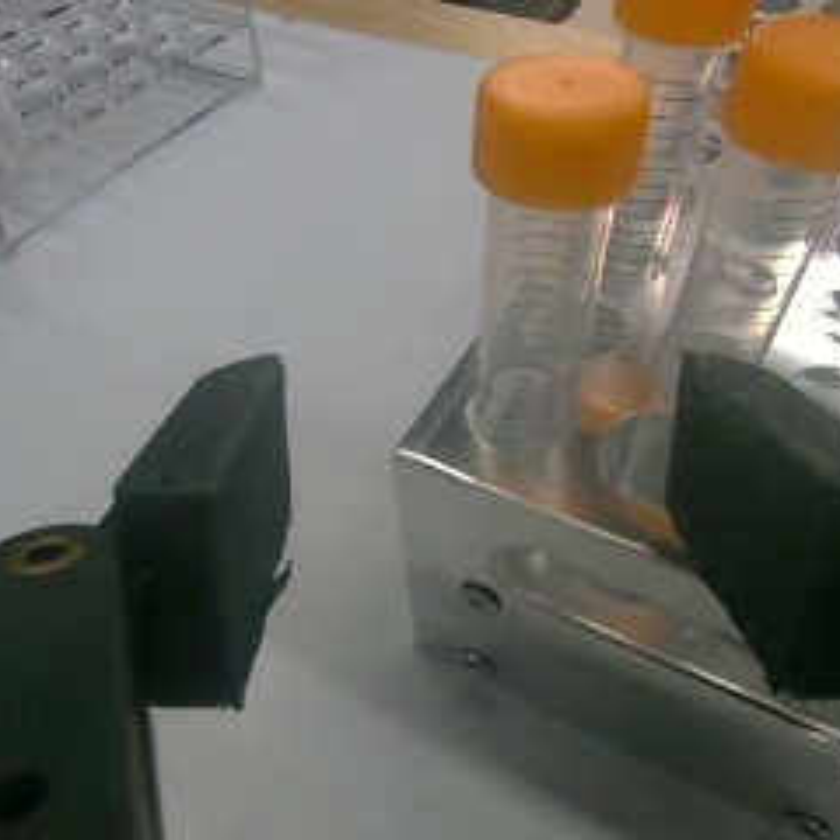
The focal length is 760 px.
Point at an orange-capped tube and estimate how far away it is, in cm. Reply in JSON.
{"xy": [565, 103], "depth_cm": 8.6}
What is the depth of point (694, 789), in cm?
15.6
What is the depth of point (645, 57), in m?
0.119
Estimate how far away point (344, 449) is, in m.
0.217
